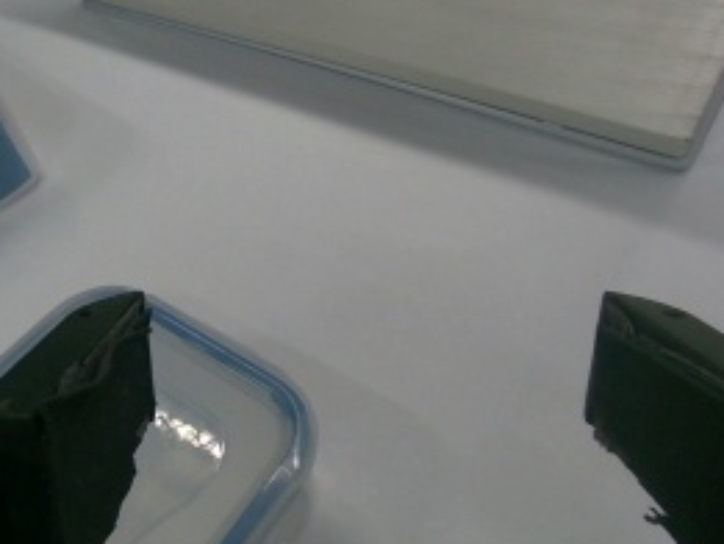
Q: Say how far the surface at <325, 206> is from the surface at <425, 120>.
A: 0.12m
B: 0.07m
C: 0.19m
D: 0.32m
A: B
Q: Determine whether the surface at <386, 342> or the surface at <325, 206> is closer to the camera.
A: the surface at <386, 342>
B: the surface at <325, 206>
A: A
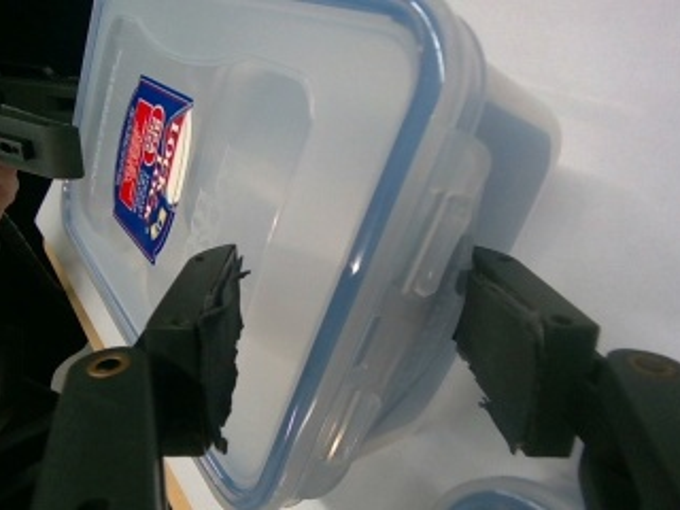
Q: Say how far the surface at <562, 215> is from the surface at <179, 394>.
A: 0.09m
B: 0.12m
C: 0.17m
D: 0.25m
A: B
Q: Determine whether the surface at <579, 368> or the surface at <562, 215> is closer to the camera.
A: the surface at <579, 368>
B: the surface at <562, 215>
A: A
